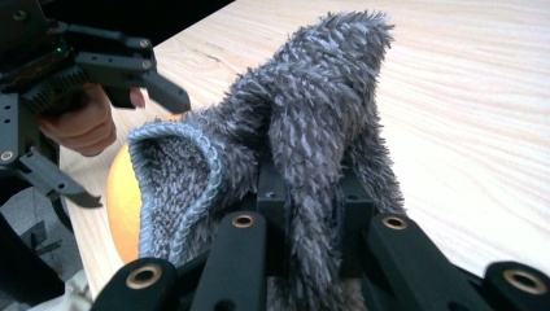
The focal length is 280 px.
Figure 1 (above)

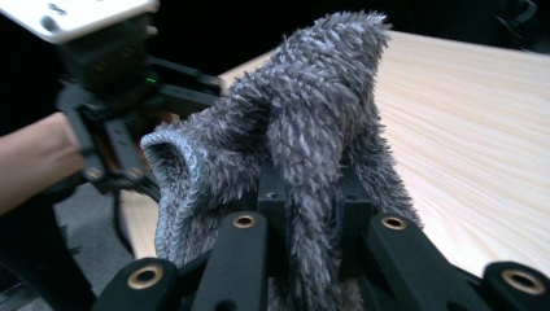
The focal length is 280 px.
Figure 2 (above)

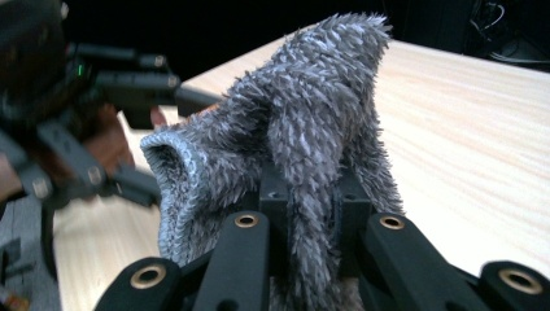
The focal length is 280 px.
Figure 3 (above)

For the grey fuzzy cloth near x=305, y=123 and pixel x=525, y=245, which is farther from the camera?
pixel x=525, y=245
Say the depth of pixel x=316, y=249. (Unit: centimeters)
approximately 7 centimeters
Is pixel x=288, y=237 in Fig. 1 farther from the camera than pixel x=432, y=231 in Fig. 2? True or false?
false
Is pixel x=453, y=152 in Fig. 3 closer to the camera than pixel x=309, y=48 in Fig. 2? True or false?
false
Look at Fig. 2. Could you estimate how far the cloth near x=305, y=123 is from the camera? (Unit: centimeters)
approximately 8 centimeters
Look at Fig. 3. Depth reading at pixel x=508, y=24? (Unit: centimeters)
approximately 134 centimeters
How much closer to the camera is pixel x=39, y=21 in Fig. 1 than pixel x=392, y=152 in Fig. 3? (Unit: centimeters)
14 centimeters
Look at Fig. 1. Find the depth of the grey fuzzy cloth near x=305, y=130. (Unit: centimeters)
approximately 8 centimeters
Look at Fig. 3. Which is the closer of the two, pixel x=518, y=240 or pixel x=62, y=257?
pixel x=518, y=240
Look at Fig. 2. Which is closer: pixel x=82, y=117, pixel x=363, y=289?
pixel x=363, y=289
